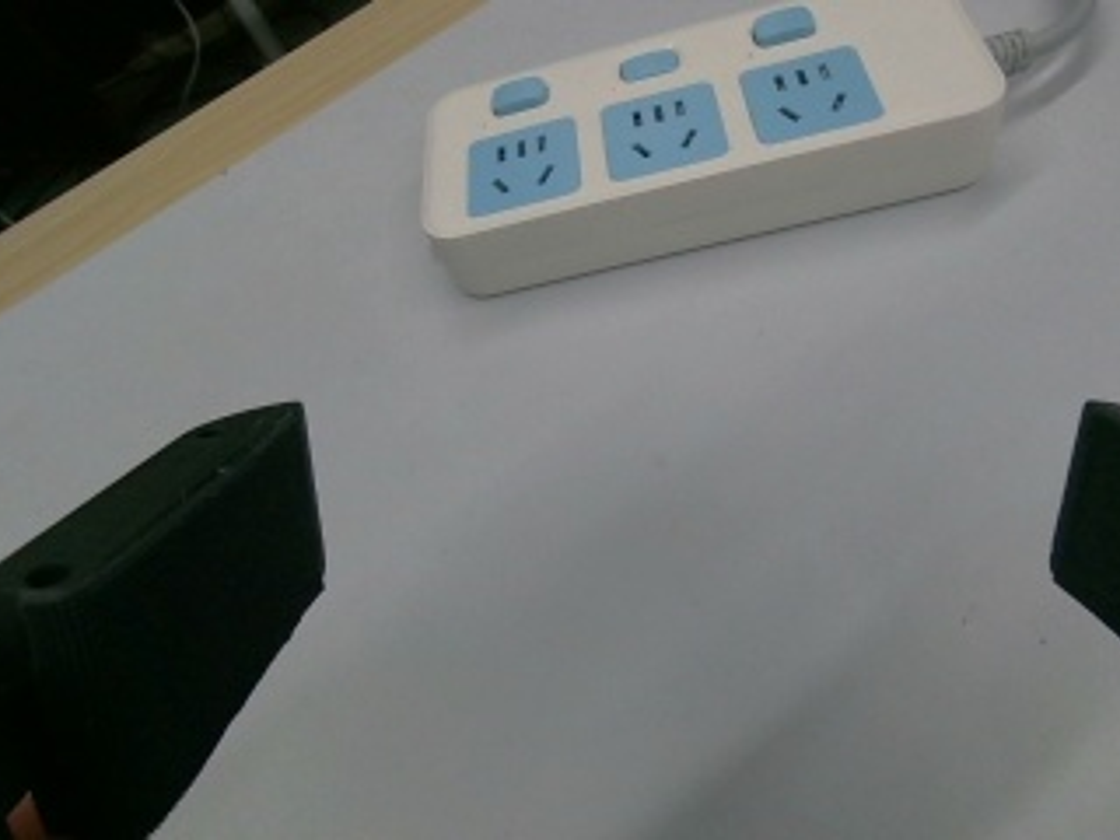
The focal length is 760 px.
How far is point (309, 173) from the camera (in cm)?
29.5
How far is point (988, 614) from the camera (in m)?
0.162
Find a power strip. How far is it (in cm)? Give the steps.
Location: (712, 134)
Endpoints: (425, 197), (995, 67)
Span in the image = √((995 - 425)² + (197 - 67)²) = 585 px
True span ≈ 16.4 cm
Distance = focal length · true span / span in the image = 760 · 16.4 / 585 = 21.3 cm
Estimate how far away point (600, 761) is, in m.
0.163
